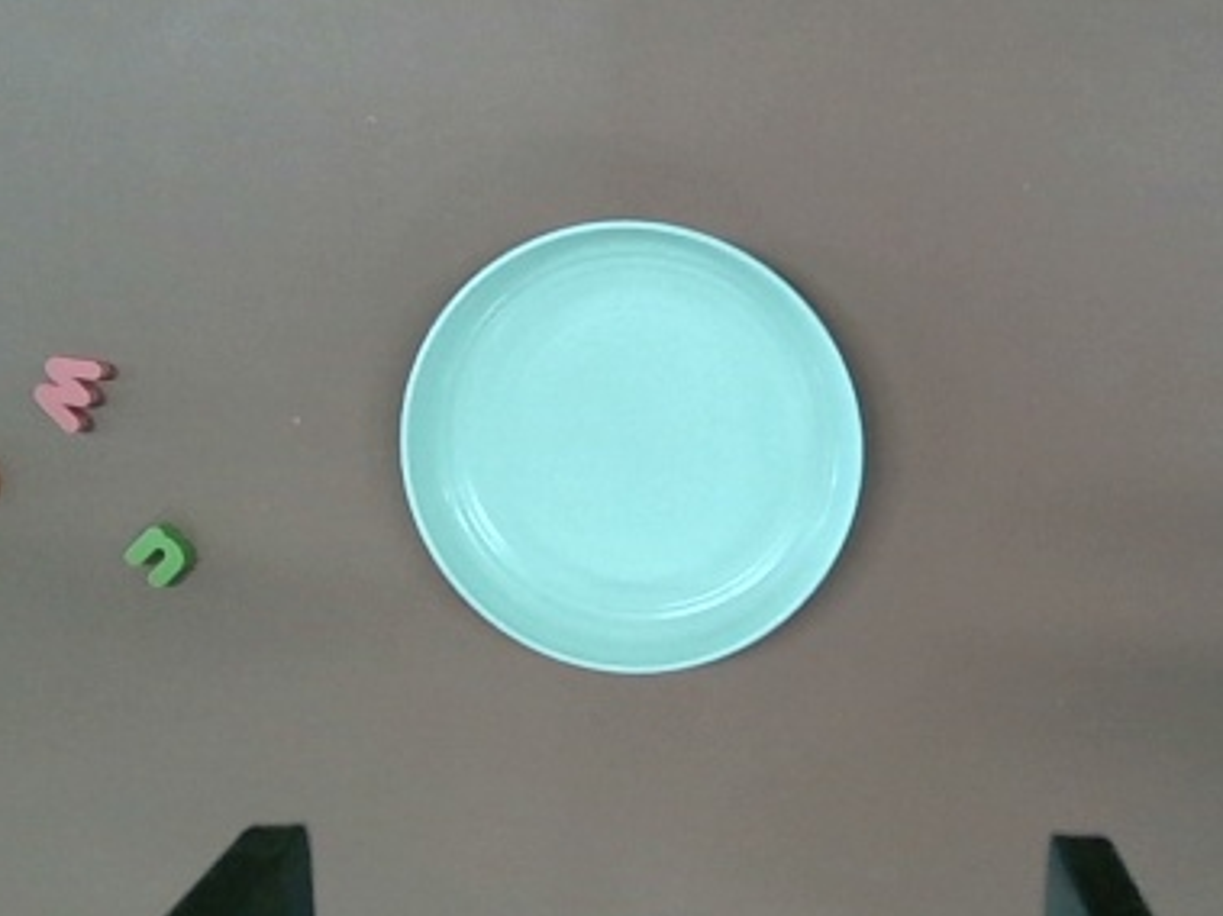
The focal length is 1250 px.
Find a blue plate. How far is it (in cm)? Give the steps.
Position in the image: (630, 443)
Opposite edges: (401, 448), (859, 448)
Size in the image = 859 − 401 = 458 px
Real size ≈ 19.7 cm
Depth = focal length × real size / size in the image = 1250 × 19.7 / 458 = 53.8 cm
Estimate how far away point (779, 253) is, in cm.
54.0
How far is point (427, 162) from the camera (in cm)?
54.0
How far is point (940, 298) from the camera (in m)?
0.541
